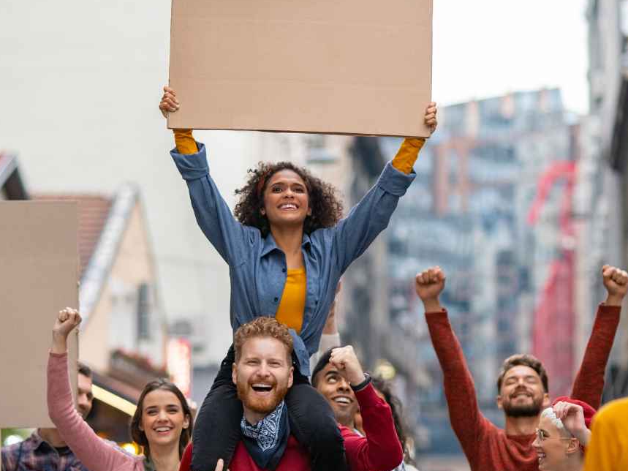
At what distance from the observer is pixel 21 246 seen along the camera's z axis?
13423mm

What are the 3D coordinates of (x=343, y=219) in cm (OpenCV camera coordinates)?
(13, -7, 1239)

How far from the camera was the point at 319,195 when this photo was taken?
42.2 ft

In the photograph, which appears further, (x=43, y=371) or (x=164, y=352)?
(x=164, y=352)

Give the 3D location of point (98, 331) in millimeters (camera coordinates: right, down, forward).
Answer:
(-3824, 1705, 49443)

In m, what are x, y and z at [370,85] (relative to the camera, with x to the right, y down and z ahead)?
(0.25, -0.67, 12.45)

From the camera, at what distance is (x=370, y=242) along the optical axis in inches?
497

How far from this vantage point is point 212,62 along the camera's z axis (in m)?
12.4

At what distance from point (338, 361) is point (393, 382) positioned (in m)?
6.95

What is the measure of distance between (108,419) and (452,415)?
28.4 meters

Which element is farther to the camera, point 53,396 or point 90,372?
point 90,372

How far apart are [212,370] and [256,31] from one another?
49783mm

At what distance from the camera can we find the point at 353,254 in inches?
482

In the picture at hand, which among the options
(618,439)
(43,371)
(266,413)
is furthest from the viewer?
(43,371)

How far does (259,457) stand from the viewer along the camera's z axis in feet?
35.1

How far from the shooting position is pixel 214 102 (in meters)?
12.3

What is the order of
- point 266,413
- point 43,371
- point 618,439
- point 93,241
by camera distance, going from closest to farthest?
point 618,439 < point 266,413 < point 43,371 < point 93,241

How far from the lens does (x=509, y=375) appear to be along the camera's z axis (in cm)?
1347

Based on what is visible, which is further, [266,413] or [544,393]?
[544,393]

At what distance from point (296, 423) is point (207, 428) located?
0.34m

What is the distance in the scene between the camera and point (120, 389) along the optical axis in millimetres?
43515

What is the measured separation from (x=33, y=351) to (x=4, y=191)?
100ft

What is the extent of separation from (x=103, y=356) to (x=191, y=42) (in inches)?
1486
